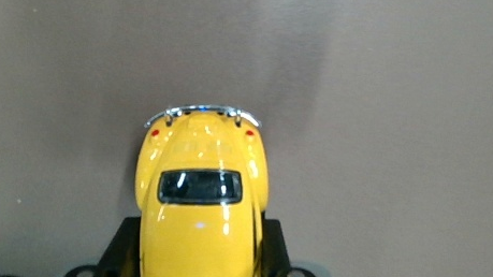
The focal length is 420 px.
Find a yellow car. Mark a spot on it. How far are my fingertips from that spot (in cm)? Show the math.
Where the fingertips would meet: at (203, 243), depth ~ 16.4 cm
Yellow car: at (201, 171), depth ~ 13.6 cm
Forward = object depth - fingertip depth = 13.6 - 16.4 = -2.8 cm
Right of the fingertips ~ 0.1 cm
Down from the fingertips ~ -3.4 cm
Total distance = sqrt(forward**2 + right**2 + down**2) = sqrt((-2.8)**2 + 0.1**2 + (-3.4)**2) = 4.4 cm
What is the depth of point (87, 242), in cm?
17.8
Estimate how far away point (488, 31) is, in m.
0.186
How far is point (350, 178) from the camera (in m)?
0.185
